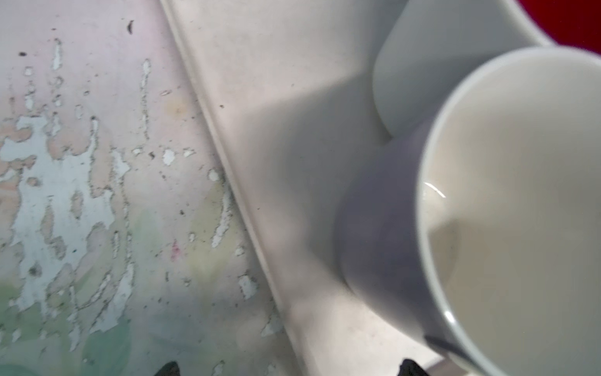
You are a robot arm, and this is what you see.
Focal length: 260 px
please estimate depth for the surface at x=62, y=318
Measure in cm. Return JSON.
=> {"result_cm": 11.3}
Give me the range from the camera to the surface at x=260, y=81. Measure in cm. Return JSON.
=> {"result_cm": 15.0}
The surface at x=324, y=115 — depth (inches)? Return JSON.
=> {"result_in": 6.0}
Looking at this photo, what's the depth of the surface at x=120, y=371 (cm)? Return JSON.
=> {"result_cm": 11.2}
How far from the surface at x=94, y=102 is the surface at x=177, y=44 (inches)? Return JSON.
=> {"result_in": 2.0}
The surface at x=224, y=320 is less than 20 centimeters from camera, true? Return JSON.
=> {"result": true}
